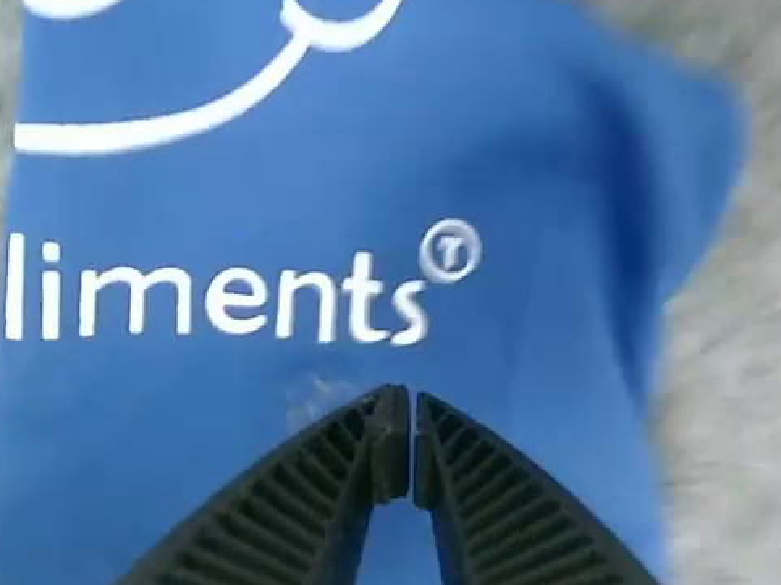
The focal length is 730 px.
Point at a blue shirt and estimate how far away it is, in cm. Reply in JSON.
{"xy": [329, 146], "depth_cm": 15.1}
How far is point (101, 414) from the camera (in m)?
0.151
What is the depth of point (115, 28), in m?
0.141
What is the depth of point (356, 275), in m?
0.157
